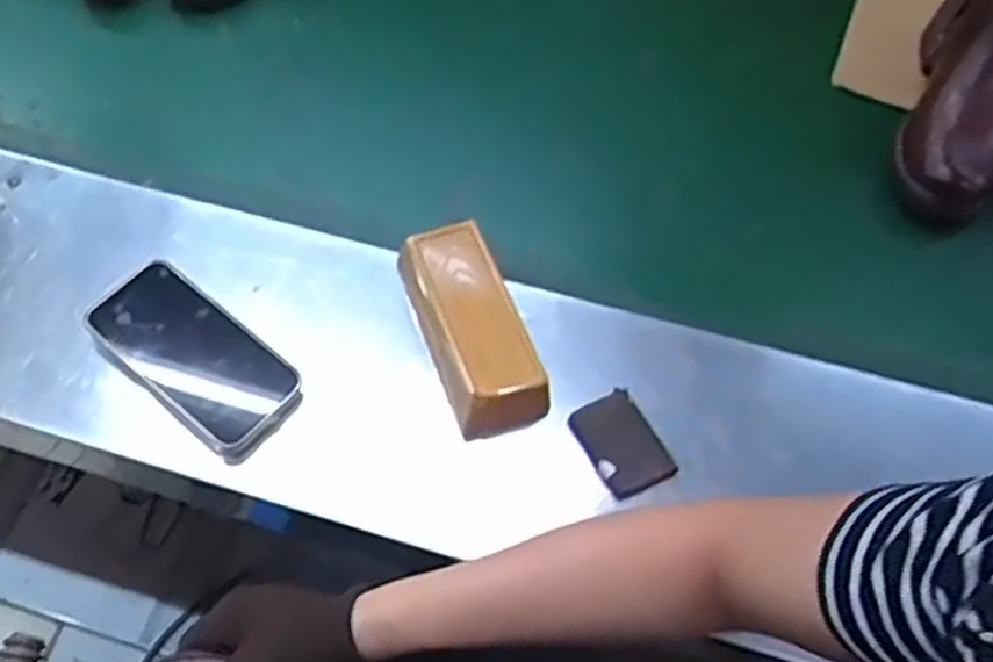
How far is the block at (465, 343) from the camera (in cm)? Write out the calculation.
Edges: (434, 229), (515, 429)
Actual size across the view ≈ 15.7 cm
Size in pixels = √((515 − 434)² + (429 − 229)²) = 216 px
Focal length ≈ 850 px
Depth = focal length × actual size / size in pixels = 850 × 15.7 / 216 = 61.8 cm
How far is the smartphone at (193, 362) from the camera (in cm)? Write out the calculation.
Edges: (117, 288), (272, 431)
Actual size across the view ≈ 15.5 cm
Size in pixels = √((272 − 117)² + (431 − 288)²) = 211 px
Depth = focal length × actual size / size in pixels = 850 × 15.5 / 211 = 62.4 cm
